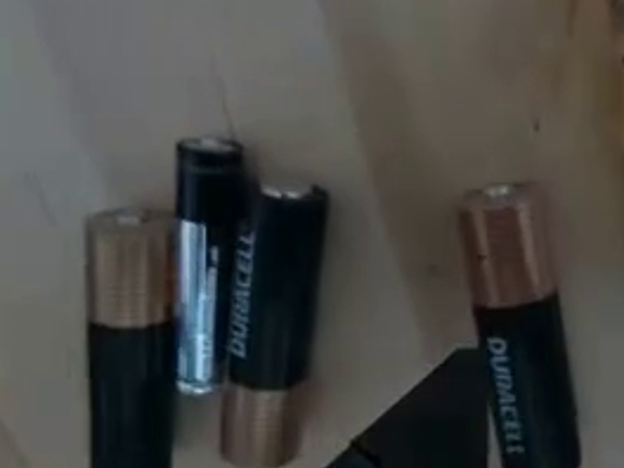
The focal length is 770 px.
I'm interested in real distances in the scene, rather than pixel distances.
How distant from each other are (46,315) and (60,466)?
0.104 ft

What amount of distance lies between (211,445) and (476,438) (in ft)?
0.258

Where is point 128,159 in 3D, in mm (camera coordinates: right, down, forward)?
(-29, -12, 138)

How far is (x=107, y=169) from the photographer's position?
0.139 m

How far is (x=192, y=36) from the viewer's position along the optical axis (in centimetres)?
12.8

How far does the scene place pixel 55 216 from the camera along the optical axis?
5.72 inches

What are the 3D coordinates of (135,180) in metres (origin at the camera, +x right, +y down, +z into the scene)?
(-0.028, -0.009, 0.138)

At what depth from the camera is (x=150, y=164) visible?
137mm

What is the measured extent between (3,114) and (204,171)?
0.039 m

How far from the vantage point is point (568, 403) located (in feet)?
0.386

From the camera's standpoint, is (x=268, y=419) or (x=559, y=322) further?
(x=268, y=419)

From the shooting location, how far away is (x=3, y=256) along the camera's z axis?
151 mm

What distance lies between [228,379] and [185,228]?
27 millimetres

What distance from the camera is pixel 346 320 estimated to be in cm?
13.4

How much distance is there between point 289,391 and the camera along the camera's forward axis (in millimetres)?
135

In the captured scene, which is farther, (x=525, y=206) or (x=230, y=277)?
(x=230, y=277)

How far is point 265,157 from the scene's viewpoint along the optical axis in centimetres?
13.0

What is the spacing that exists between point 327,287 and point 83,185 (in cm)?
4.4

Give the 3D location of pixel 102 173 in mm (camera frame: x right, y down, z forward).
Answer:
(-34, -10, 140)
